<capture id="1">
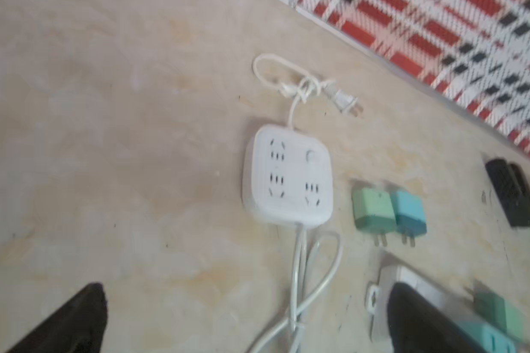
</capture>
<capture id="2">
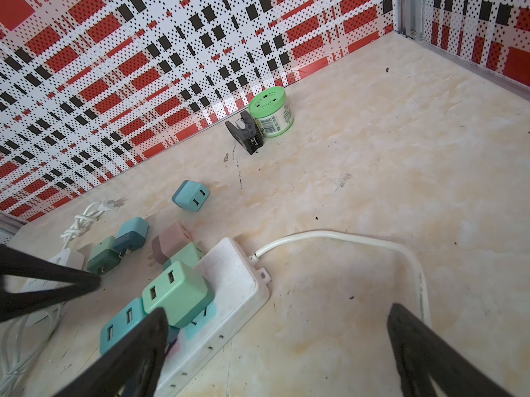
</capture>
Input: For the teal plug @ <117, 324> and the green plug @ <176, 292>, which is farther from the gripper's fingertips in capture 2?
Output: the teal plug
